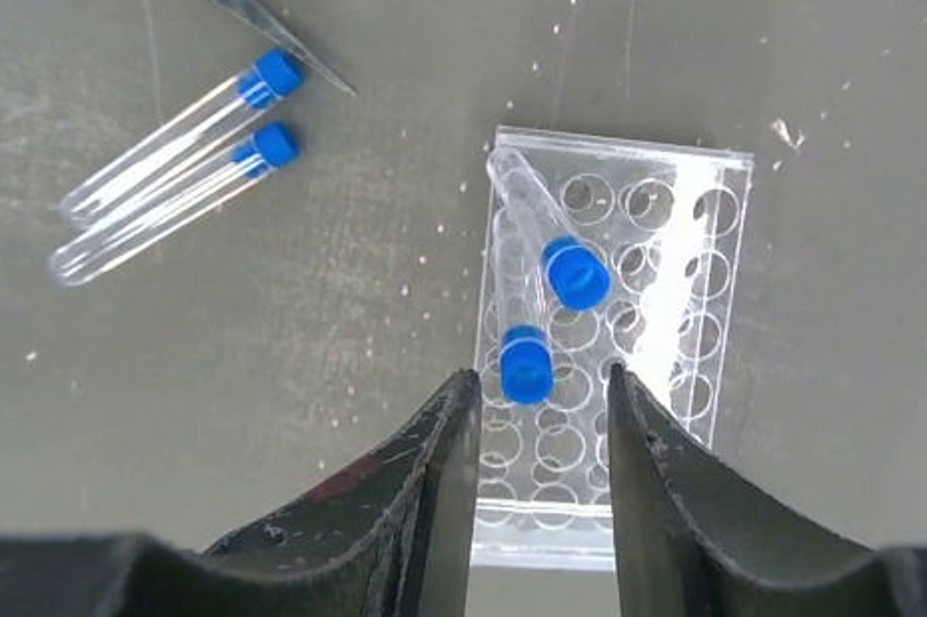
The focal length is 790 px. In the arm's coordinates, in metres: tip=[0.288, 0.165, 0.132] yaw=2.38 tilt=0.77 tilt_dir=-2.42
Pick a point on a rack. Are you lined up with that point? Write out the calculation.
Rack: pixel (698, 312)
Spot straight below the gripper: (535, 349)
Error right in the image ≈ 0.061 m
Error up in the image ≈ -0.003 m
Image right, in the arm's axes = (cos(yaw), sin(yaw)) = (cos(2.38), sin(2.38)) = (-0.724, 0.690)
Image up, in the arm's axes = (-sin(yaw), cos(yaw)) = (-0.690, -0.724)
Move = error right · image right + error up · image up = 0.061 · (-0.724, 0.690) + (-0.003) · (-0.690, -0.724) = (-0.042, 0.044) m
Goal = tip + move = (0.288, 0.165) + (-0.042, 0.044) = (0.246, 0.209) m
Distance to move = √((-0.042)² + 0.044²) = 0.061 m
Lined up (within 0.02 m)? 0.061 ≥ 0.02, so no
